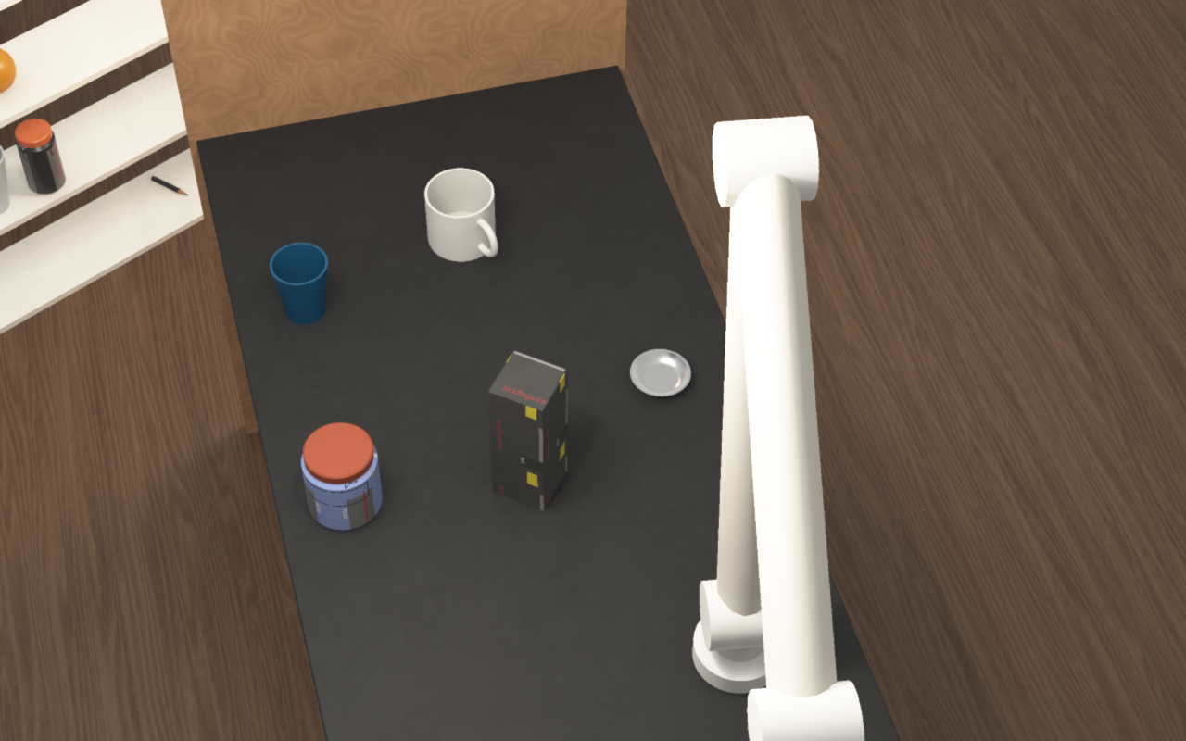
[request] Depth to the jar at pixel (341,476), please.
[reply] 2.33 metres
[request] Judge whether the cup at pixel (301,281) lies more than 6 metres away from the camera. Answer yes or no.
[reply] no
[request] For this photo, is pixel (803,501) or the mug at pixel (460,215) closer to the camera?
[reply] pixel (803,501)
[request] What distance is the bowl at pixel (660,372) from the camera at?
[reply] 2.56 metres
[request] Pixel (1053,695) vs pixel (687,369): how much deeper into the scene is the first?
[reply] 0.49 metres
